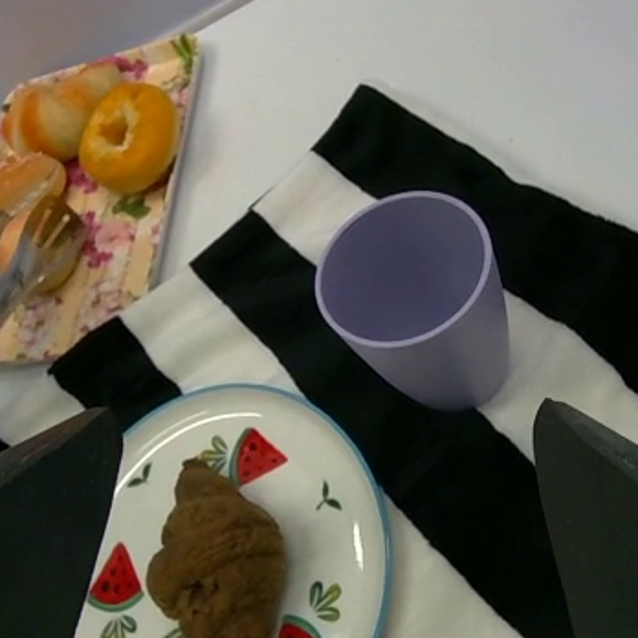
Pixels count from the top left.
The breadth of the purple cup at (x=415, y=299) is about 3.0in.
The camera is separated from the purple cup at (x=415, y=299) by 14.7in.
